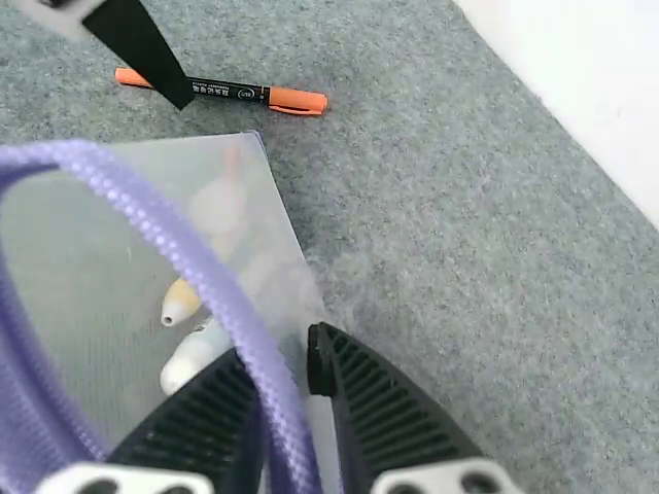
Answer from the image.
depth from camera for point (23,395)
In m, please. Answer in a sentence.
I'd say 0.122 m.

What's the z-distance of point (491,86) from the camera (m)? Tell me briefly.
Depth: 0.384 m.

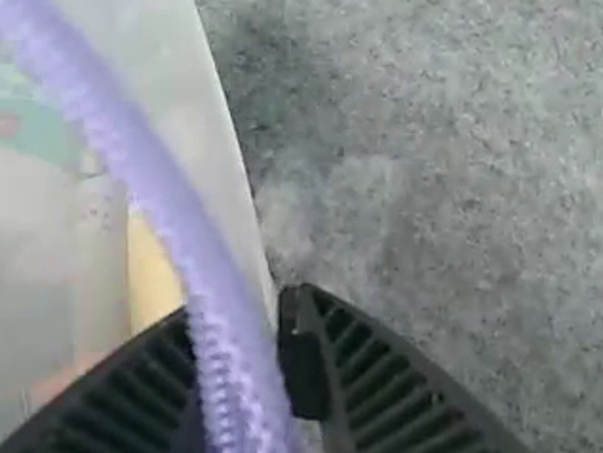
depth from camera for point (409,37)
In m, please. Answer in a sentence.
I'd say 0.325 m.

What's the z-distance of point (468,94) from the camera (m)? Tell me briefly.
Depth: 0.318 m.

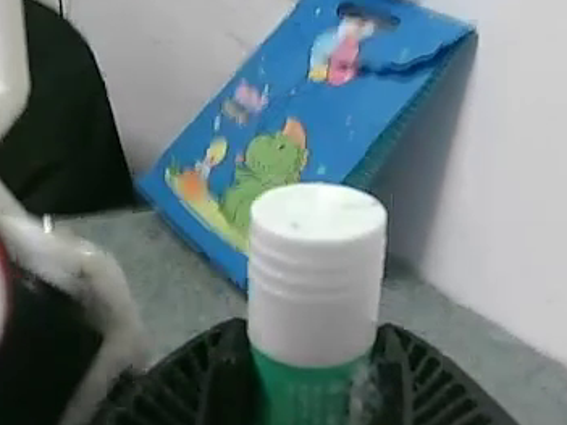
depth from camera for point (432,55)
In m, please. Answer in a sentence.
I'd say 0.547 m.

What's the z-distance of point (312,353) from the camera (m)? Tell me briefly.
Depth: 0.113 m.

